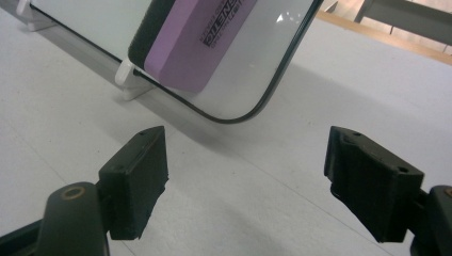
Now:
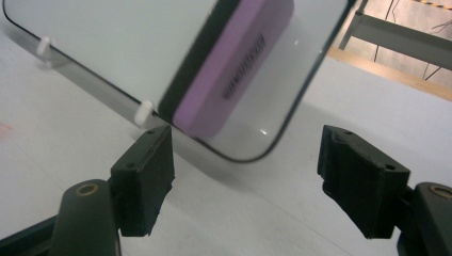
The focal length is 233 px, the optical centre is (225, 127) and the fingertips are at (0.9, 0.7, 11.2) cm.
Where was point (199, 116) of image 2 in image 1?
[174, 62]
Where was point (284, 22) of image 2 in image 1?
out of view
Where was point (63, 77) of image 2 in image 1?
[46, 40]
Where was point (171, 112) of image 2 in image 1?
[142, 59]
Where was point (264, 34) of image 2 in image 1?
out of view
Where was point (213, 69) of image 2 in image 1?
[189, 5]
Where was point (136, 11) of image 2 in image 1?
out of view
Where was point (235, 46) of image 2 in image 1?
out of view
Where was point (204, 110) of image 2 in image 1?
[179, 55]
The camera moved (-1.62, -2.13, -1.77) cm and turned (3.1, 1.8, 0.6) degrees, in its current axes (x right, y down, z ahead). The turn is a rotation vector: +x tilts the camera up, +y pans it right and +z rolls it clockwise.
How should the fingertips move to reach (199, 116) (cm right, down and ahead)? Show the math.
Same point in image 1: (174, 62)
Lens distortion: small
Corrected for the turn = (174, 62) rotated by (-3.1, -1.8, -0.6) degrees = (166, 76)
Parallax in y = 76 − 116 = -40 px
Pixels from centre = 76 − 127 = -51 px
Depth = (focal length × move down − pixels from centre × move ahead) ÷ parallax = (233 × (-2.13) − (-51) × (-1.77)) ÷ (-40) = (-496.29 − 90.27) ÷ (-40) = -586.56 ÷ (-40) = 14.7 cm
Right of the camera = (x − centre x) × depth ÷ focal length = (199 − 225) × 14.7 ÷ 233 = -1.6 cm
Down from the camera = (y − centre y) × depth ÷ focal length = (116 − 127) × 14.7 ÷ 233 = -0.7 cm
Offset = (right, down, depth) − fingertips = (-1.6, -0.7, 14.7) − (0.9, 0.7, 11.2) = (-2.5, -1.4, 3.5) cm
If I closed now, would that point be between the fingertips? no
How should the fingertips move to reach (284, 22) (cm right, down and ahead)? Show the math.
Same point in image 1: out of view, so can't triangulate
Estimated depth ≈ 16.1 cm
Right of the camera = (x − centre x) × depth ÷ focal length = (284 − 225) × 16.1 ÷ 233 = 4.1 cm
Down from the camera = (y − centre y) × depth ÷ focal length = (22 − 127) × 16.1 ÷ 233 = -7.3 cm
Offset = (right, down, depth) − fingertips = (4.1, -7.3, 16.1) − (0.9, 0.7, 11.2) = (3.2, -8.0, 4.9) cm
If I closed now, would that point be between the fingertips? no
